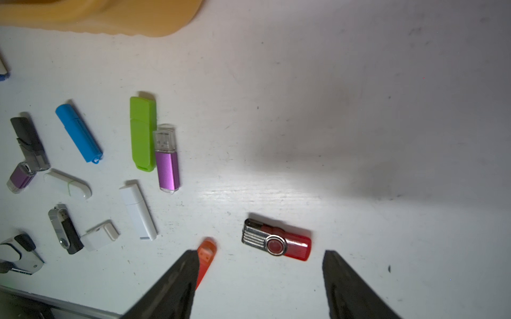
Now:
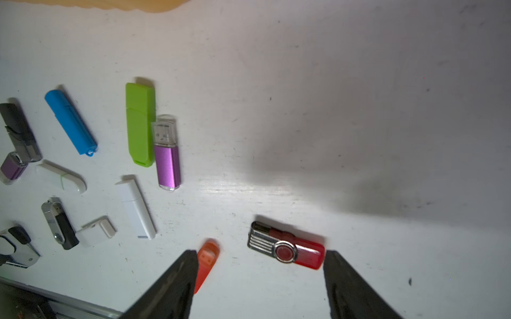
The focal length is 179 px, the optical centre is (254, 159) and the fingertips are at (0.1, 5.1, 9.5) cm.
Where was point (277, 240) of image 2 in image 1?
[268, 235]
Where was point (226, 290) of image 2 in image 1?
[224, 286]
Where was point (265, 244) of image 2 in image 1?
[258, 239]
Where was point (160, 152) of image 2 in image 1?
[161, 157]
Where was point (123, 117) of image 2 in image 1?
[127, 126]
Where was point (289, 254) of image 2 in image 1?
[279, 247]
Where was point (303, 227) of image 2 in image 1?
[291, 222]
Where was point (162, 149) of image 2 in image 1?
[163, 155]
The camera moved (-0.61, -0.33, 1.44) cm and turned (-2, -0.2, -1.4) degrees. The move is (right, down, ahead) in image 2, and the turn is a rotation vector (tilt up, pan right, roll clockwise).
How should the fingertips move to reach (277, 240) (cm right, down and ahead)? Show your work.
Same point in image 1: (268, 235)
Lens distortion: small
Without the rotation = (268, 235) rotated by (2, 0.2, 1.4) degrees = (267, 228)
Shift in y = 228 - 240 = -12 px
Pixels from centre = 228 - 159 = 69 px
Depth = (focal length * move down - pixels from centre * move ahead) / shift = (179 * (-0.33) - 69 * 1.44) / (-12) = (-59.07 - 99.36) / (-12) = -158.43 / (-12) = 13.2 cm
Right of the camera: about 1.6 cm
Down from the camera: about 5.6 cm
From the fingertips = (right, down, depth) - fingertips = (1.6, 5.6, 13.2) - (0.1, 5.1, 9.5) = (1.5, 0.5, 3.7) cm
Between the fingers? no
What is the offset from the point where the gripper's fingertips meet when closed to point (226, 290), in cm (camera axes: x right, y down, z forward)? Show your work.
Same point in image 1: (224, 286)
Lens distortion: small
Without the rotation = (224, 286) rotated by (2, 0.2, 1.4) degrees = (222, 276)
Shift in y = 276 - 290 = -14 px
Pixels from centre = 276 - 159 = 117 px
Depth = (focal length * move down - pixels from centre * move ahead) / shift = (179 * (-0.33) - 117 * 1.44) / (-14) = (-59.07 - 168.48) / (-14) = -227.55 / (-14) = 16.3 cm
Right of the camera: about -2.6 cm
Down from the camera: about 11.2 cm
From the fingertips = (right, down, depth) - fingertips = (-2.6, 11.2, 16.3) - (0.1, 5.1, 9.5) = (-2.7, 6.1, 6.8) cm
Between the fingers? no
